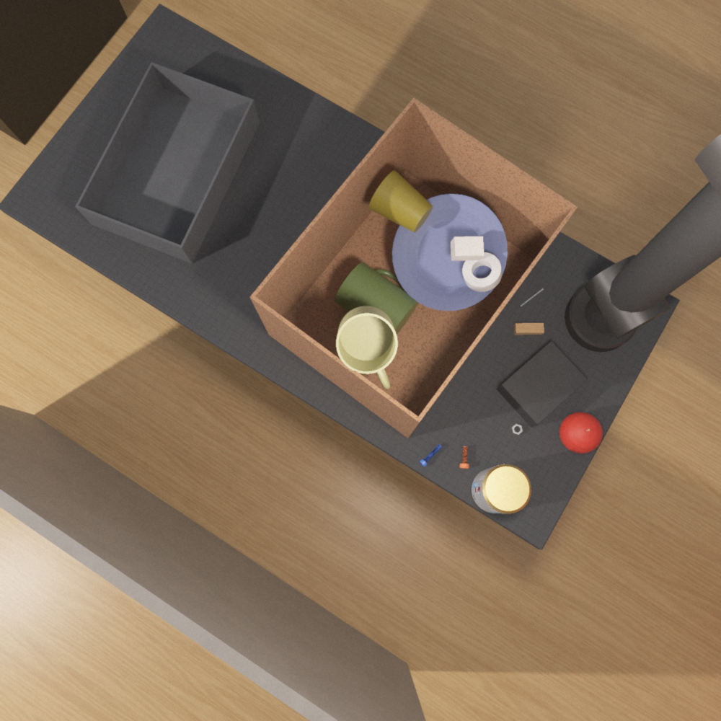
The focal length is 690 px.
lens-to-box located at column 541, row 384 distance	113.5 cm
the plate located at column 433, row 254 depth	114.1 cm
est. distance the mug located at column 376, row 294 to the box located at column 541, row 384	31.1 cm
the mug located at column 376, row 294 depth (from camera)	112.3 cm
